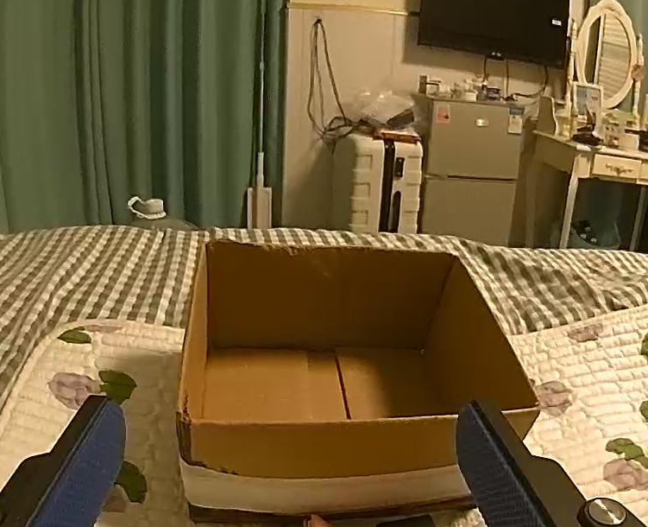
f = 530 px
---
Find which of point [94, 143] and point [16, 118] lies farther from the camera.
Point [94, 143].
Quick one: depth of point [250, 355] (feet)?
1.5 feet.
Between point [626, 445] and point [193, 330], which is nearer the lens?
Point [193, 330].
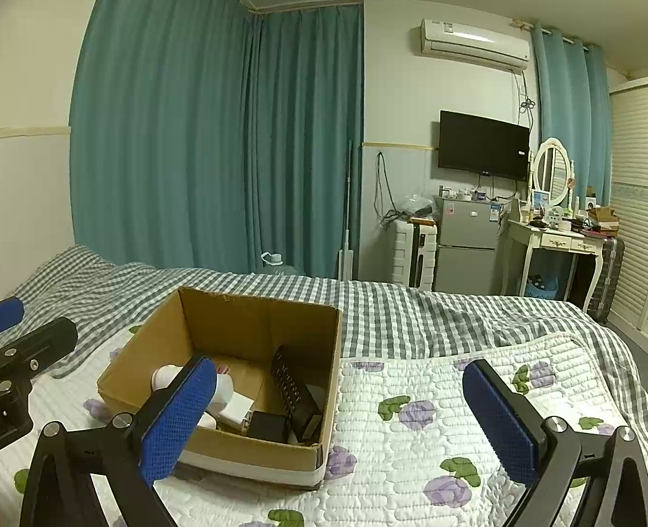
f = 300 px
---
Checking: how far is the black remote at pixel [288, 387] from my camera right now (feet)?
1.0 feet.
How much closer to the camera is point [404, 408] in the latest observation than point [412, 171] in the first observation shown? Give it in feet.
5.3 feet.
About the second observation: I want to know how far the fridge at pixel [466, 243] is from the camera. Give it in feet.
5.7 feet.
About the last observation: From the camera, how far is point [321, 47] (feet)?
6.3 feet.
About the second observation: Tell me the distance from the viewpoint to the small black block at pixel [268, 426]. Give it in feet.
0.9 feet.
